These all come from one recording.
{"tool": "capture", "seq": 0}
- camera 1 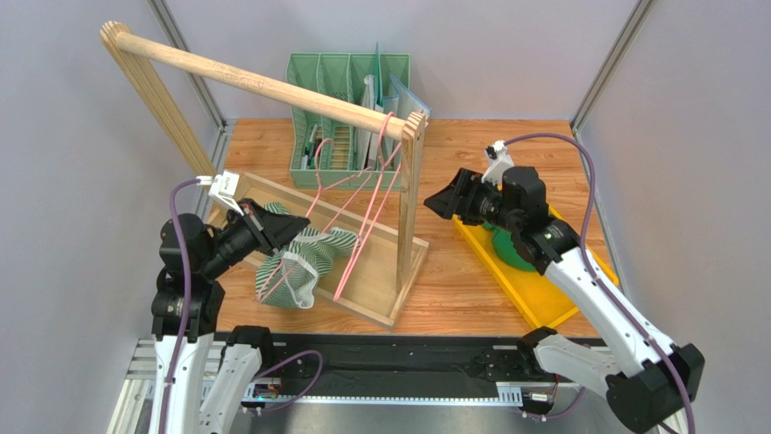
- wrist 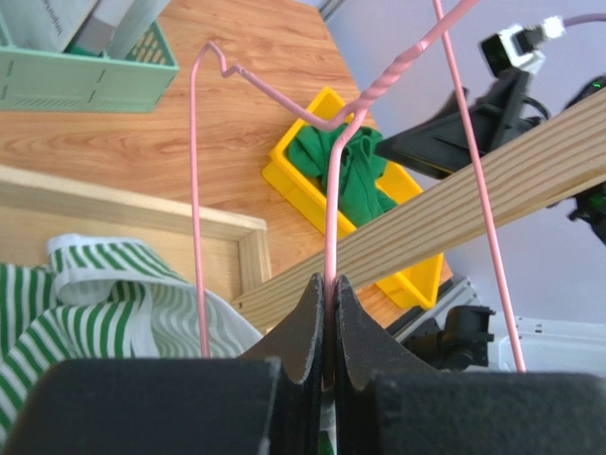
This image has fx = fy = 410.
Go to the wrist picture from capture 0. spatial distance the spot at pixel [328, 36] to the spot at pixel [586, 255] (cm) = 72.8
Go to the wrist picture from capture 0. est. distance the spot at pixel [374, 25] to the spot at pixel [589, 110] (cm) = 82.0
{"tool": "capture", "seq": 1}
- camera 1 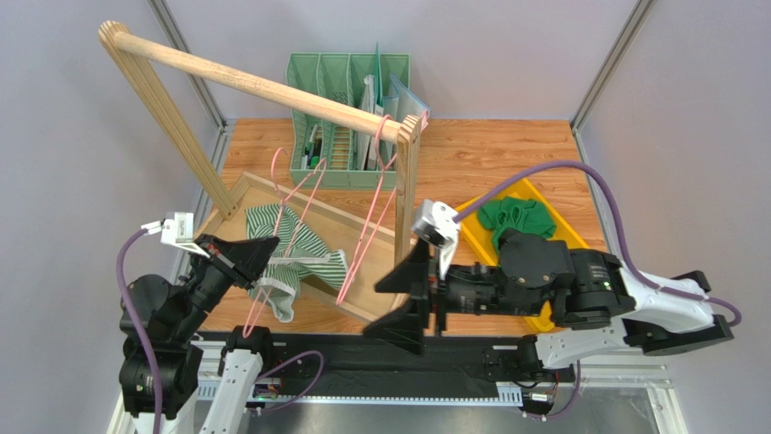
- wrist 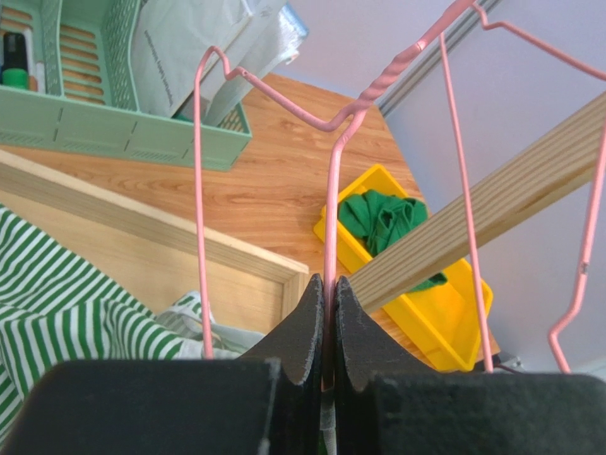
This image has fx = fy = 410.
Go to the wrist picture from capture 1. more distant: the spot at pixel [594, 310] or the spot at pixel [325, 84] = spot at pixel [325, 84]
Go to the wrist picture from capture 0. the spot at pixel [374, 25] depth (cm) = 93.8
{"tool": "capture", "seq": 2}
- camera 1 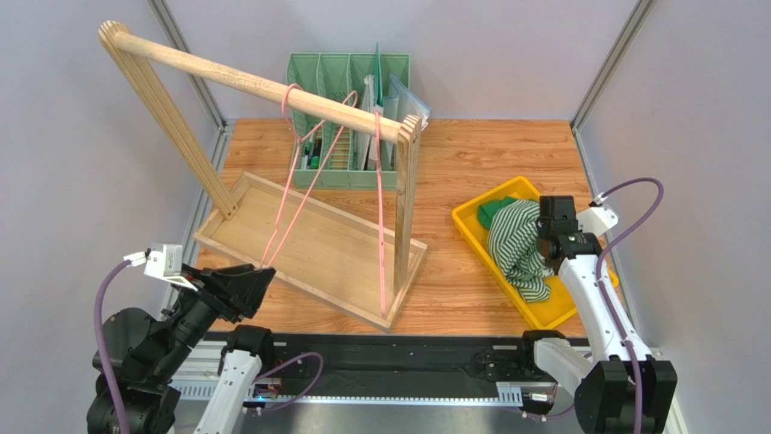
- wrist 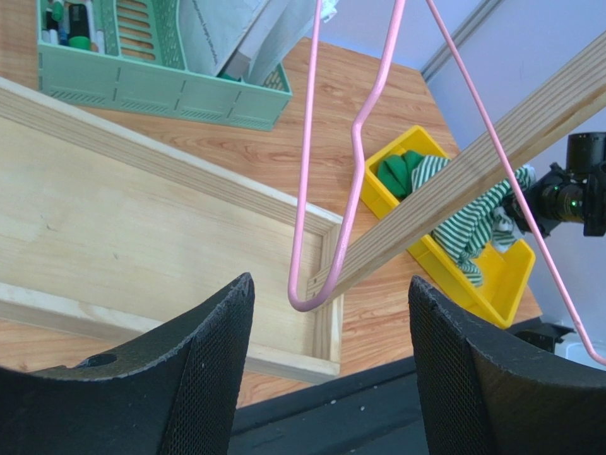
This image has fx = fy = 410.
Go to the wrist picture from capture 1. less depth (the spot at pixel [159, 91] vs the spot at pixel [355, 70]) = spot at pixel [159, 91]
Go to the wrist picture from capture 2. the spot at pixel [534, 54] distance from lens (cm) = 88.6
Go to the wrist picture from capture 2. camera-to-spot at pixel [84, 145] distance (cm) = 52.5
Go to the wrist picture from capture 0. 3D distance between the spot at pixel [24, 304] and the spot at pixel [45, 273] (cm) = 2.9
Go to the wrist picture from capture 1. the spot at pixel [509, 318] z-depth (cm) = 87.2
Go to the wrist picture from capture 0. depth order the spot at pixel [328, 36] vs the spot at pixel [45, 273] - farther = spot at pixel [328, 36]
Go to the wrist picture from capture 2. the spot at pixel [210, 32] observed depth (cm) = 58.7
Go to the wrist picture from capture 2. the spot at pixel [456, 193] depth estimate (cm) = 35.4
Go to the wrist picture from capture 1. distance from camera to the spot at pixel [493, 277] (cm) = 90.4
